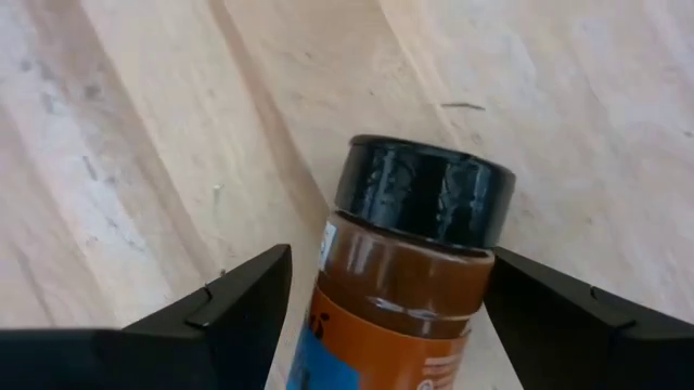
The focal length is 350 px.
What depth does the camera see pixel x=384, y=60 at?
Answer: roughly 4.4in
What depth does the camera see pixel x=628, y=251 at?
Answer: roughly 4.2in
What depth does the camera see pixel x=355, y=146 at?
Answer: roughly 3.4in
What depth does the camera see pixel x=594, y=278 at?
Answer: roughly 4.3in
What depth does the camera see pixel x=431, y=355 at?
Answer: roughly 3.0in
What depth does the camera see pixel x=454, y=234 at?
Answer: roughly 3.0in
